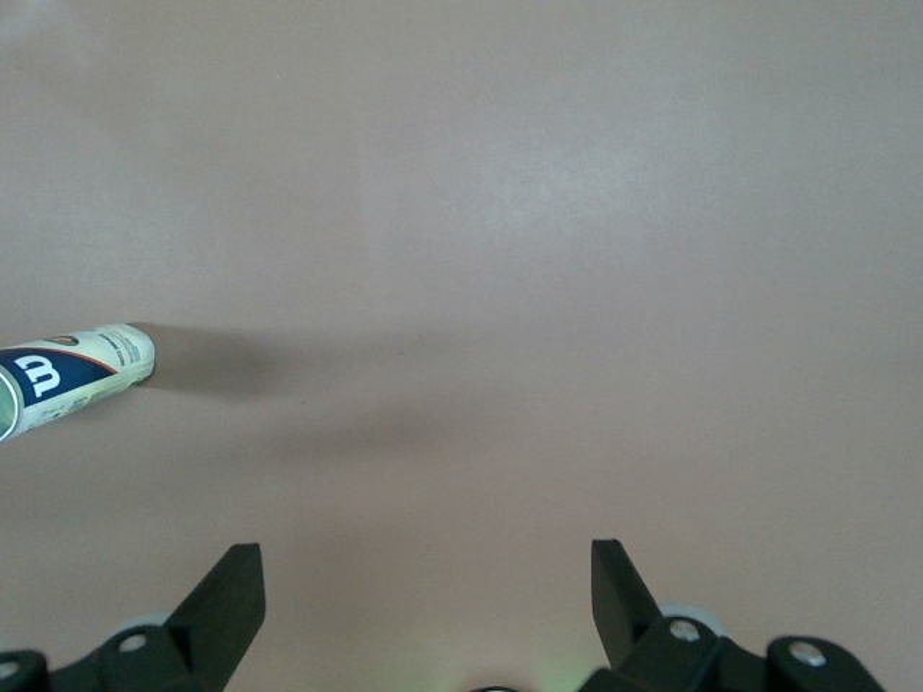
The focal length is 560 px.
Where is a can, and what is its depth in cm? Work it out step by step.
Position in the image: (55, 375)
Opposite edges: (55, 338), (83, 407)
Apparent size = sqrt((83 - 55)^2 + (407 - 338)^2) = 74 px
True size: about 6.9 cm
Depth = focal length * true size / apparent size = 560 * 6.9 / 74 = 52.2 cm
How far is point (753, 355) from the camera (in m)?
0.634
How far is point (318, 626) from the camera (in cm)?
70.0
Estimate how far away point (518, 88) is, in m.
0.589
